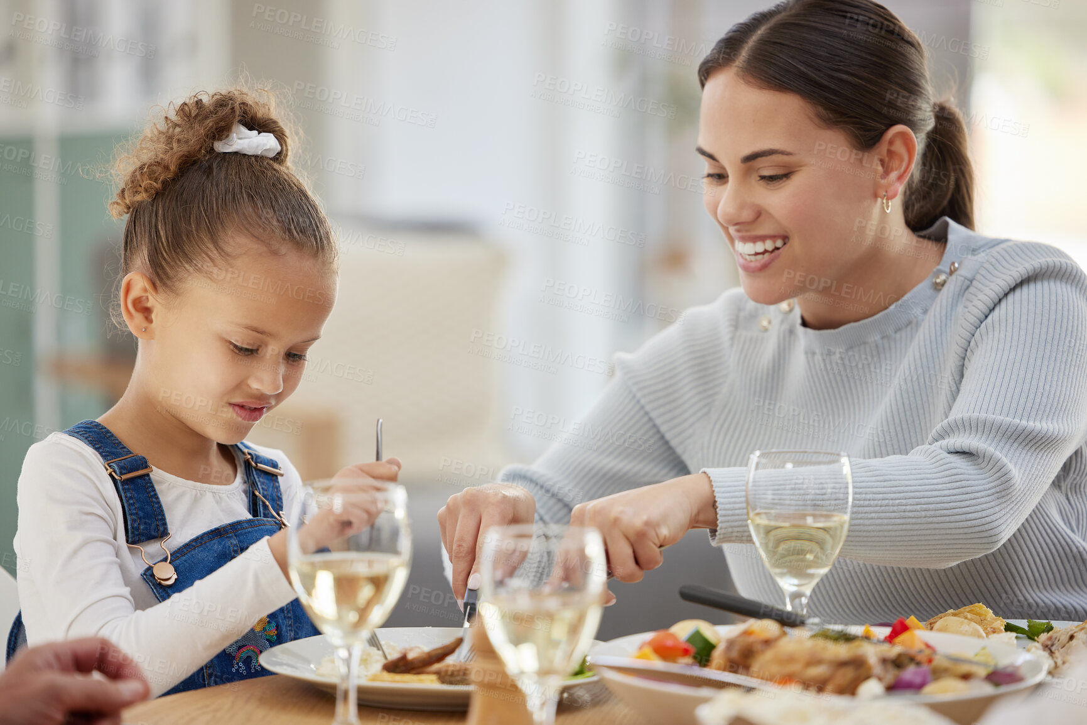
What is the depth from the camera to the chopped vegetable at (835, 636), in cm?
161.0
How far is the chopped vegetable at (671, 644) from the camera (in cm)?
162.0
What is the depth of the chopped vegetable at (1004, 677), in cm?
157.3
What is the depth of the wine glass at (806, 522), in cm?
166.1
